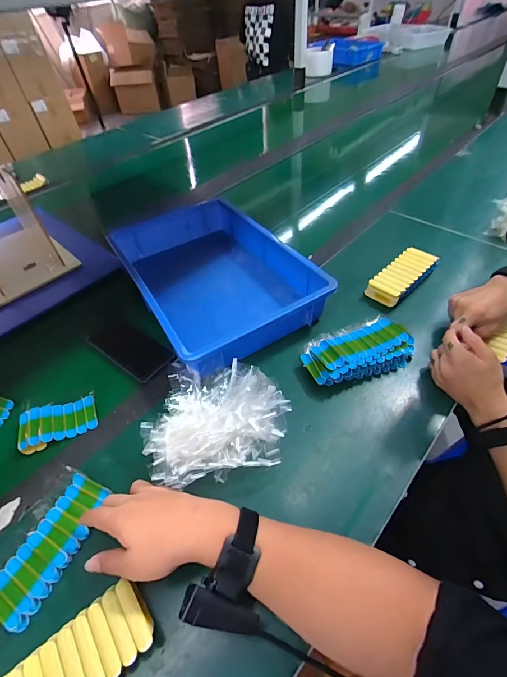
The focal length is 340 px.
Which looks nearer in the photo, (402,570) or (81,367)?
(402,570)

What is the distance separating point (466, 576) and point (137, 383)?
692 mm

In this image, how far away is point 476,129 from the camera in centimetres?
138.4

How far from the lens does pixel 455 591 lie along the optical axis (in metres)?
0.314

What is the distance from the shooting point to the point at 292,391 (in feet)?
1.733

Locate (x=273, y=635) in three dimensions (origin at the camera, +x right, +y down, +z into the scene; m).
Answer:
(0.020, 0.292, 0.334)

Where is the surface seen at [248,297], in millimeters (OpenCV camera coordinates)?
(-11, -82, 685)

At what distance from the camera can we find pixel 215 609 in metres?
0.315

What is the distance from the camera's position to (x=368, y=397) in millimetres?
533

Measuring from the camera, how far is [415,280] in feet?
2.217

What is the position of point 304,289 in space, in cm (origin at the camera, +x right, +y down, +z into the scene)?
(9.9, -9.4, 65.7)

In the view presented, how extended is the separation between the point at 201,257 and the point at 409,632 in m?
0.737

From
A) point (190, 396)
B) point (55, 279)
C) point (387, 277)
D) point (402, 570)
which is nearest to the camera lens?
point (402, 570)

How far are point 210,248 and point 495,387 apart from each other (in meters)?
0.660

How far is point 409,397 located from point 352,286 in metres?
0.248

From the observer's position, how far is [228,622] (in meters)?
0.317

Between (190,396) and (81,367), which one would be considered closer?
(190,396)

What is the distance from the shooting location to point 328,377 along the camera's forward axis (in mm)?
513

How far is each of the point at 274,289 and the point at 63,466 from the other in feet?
1.554

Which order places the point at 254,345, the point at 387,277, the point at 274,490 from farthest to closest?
the point at 387,277, the point at 254,345, the point at 274,490

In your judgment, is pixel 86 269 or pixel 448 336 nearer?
pixel 448 336

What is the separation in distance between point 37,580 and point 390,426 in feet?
1.570

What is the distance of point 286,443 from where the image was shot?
47.7cm
